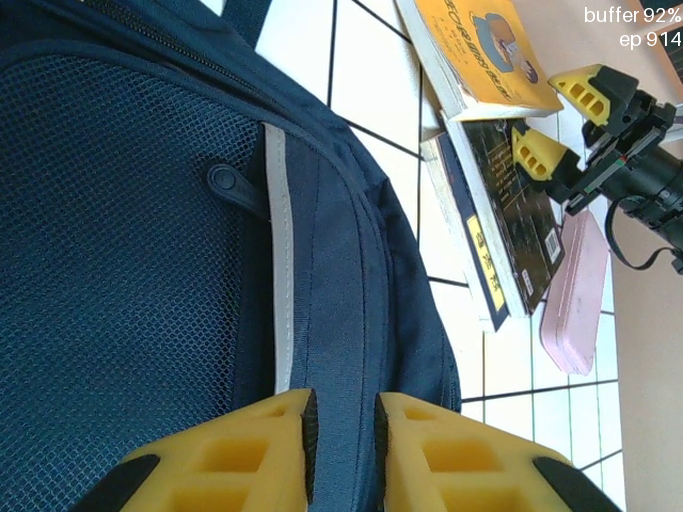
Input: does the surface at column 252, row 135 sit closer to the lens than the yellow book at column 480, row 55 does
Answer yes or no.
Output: yes
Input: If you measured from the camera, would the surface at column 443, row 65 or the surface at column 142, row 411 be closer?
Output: The surface at column 142, row 411 is the nearer one.
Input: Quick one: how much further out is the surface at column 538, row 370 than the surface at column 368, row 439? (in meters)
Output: 0.262 meters, approximately.
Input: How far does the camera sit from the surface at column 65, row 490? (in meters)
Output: 0.122 meters or so.
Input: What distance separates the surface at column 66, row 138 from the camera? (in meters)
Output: Estimated at 0.135 meters.
